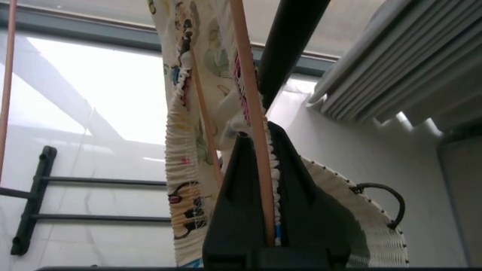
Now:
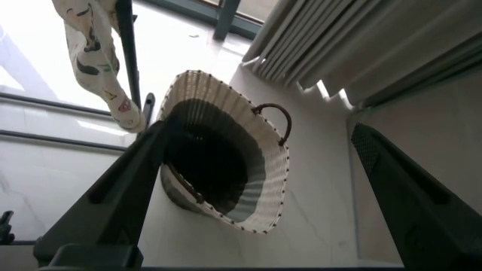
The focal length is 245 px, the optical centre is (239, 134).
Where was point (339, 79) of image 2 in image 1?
[426, 108]
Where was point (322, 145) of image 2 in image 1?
[413, 185]
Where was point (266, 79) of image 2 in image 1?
[337, 118]
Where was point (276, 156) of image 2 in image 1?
[383, 235]
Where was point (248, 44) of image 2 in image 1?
[314, 82]
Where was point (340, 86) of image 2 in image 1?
[427, 116]
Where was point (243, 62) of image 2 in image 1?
[309, 104]
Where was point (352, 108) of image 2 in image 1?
[440, 133]
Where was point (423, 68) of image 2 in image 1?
out of view
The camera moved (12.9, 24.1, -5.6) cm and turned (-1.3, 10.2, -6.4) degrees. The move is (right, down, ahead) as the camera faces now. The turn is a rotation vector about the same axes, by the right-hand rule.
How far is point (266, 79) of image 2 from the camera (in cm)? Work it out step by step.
In image 1: (337, 118)
Lens distortion: small
Corrected for the turn = (337, 118) rotated by (1.3, -10.2, 6.4) degrees = (291, 122)
Disparity in y = 122 - 79 = 43 px
Pixels from centre = 122 - 134 = -12 px
Depth = (focal length * move down - pixels from centre * move ahead) / disparity = (245 * 24.1 - (-12) * (-5.6)) / 43 = (5904.5 - 67.2) / 43 = 5837.3 / 43 = 135.8 cm
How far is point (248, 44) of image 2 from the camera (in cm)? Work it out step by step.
In image 1: (314, 82)
Lens distortion: small
Corrected for the turn = (314, 82) rotated by (1.3, -10.2, 6.4) degrees = (274, 84)
Disparity in y = 84 - 44 = 40 px
Pixels from centre = 84 - 134 = -50 px
Depth = (focal length * move down - pixels from centre * move ahead) / disparity = (245 * 24.1 - (-50) * (-5.6)) / 40 = (5904.5 - 280) / 40 = 5624.5 / 40 = 140.6 cm
